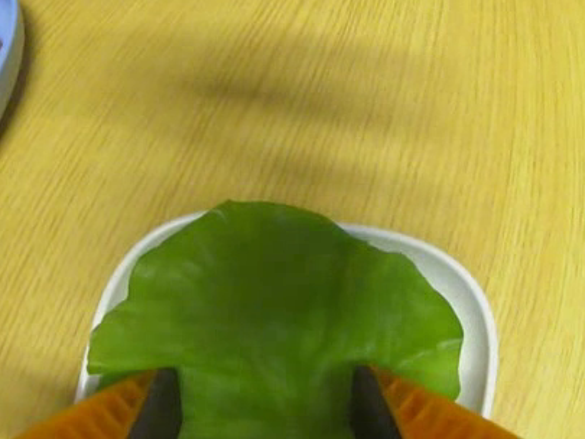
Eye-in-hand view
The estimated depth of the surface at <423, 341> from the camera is 155 mm.
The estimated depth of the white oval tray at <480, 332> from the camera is 167 mm.
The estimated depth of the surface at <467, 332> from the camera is 170 mm.
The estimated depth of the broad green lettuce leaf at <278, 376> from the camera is 149 mm.
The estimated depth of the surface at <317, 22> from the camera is 233 mm.
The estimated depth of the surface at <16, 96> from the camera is 214 mm.
